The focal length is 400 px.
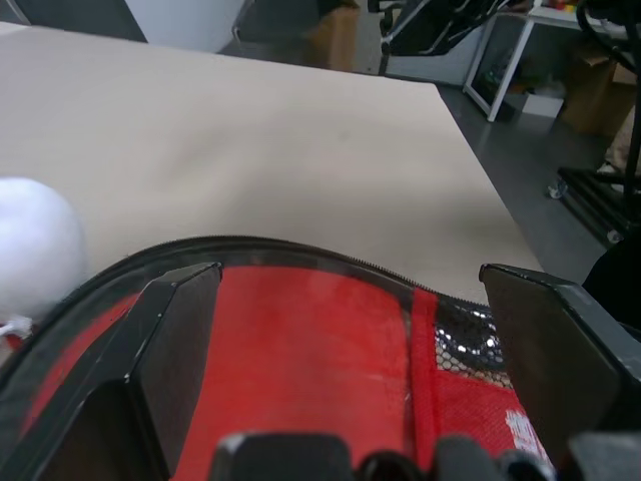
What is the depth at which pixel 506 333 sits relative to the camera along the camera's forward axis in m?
0.088

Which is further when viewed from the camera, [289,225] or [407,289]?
[289,225]

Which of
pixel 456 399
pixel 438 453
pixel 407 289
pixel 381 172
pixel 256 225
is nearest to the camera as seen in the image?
pixel 438 453

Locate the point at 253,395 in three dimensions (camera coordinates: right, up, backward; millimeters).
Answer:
(-26, -60, -154)

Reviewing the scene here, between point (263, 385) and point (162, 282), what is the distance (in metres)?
0.096

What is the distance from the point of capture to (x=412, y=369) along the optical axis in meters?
0.163

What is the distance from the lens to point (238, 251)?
21.4 cm

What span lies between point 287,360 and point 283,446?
0.126 m

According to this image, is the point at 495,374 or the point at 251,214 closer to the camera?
the point at 495,374

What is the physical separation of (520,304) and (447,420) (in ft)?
0.256

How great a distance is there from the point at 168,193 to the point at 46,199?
10.6cm

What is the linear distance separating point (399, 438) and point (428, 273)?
4.30 inches

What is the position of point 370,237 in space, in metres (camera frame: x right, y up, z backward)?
(0.032, 0.003, -0.253)

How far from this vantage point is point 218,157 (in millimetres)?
315

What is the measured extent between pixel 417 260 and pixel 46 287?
189mm

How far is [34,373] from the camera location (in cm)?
14.3

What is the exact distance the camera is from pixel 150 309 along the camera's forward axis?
2.72 inches

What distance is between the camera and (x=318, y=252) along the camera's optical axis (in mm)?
217

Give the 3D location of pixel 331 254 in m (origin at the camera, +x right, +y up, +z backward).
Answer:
(0.006, -0.006, -0.217)

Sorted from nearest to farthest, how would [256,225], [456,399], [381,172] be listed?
[456,399] < [256,225] < [381,172]

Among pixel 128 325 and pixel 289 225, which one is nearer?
pixel 128 325

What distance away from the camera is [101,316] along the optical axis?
16.7cm

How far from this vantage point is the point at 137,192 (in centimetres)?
26.6
